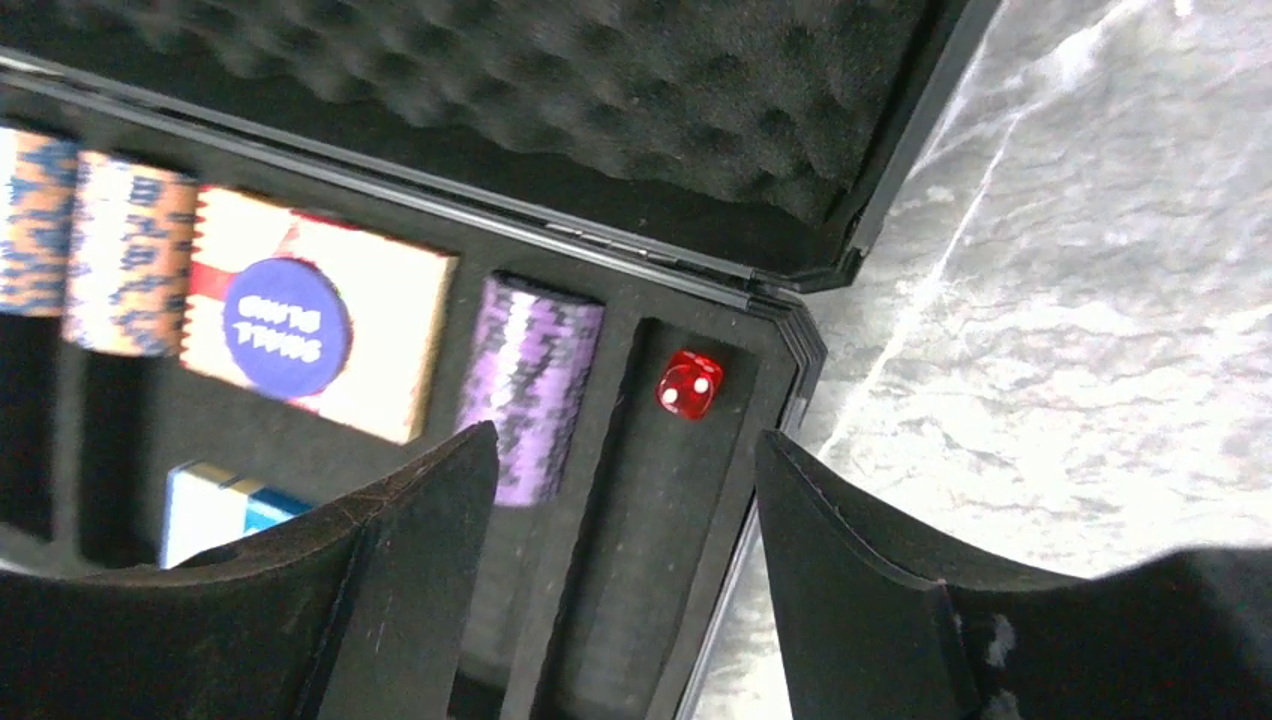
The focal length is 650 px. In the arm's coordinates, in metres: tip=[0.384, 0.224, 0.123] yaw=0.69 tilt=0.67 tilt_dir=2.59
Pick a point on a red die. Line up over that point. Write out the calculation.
Red die: pixel (690, 381)
Going straight down, the gripper lands at: (681, 368)
Error right in the picture ~ 0.003 m
Error up in the picture ~ -0.005 m
Picture right, in the arm's axes = (cos(yaw), sin(yaw)) = (cos(0.69), sin(0.69)) = (0.771, 0.637)
Picture up, in the arm's axes = (-sin(yaw), cos(yaw)) = (-0.637, 0.771)
Move = error right * picture right + error up * picture up = 0.003 * (0.771, 0.637) + (-0.005) * (-0.637, 0.771) = (0.005, -0.002) m
Target = tip + move = (0.384, 0.224) + (0.005, -0.002) = (0.389, 0.222) m
Distance to move = sqrt(0.005**2 + (-0.002)**2) = 0.005 m
Lined up before the move (within 0.02 m)? 0.005 < 0.02, so yes
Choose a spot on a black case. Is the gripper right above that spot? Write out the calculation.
Black case: pixel (606, 566)
Going straight down, the gripper lands at: (681, 368)
Error right in the picture ~ -0.030 m
Error up in the picture ~ -0.083 m
Picture right, in the arm's axes = (cos(yaw), sin(yaw)) = (cos(0.69), sin(0.69)) = (0.771, 0.637)
Picture up, in the arm's axes = (-sin(yaw), cos(yaw)) = (-0.637, 0.771)
Move = error right * picture right + error up * picture up = -0.030 * (0.771, 0.637) + (-0.083) * (-0.637, 0.771) = (0.030, -0.083) m
Target = tip + move = (0.384, 0.224) + (0.030, -0.083) = (0.414, 0.141) m
Distance to move = sqrt(0.030**2 + (-0.083)**2) = 0.088 m
Lined up (within 0.02 m)? 0.088 >= 0.02, so no
